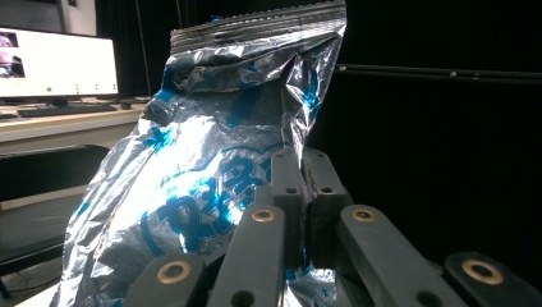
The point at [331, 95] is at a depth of 1.251 m.
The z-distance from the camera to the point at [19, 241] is 0.957 m.
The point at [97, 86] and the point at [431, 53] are 1.796 m apart.
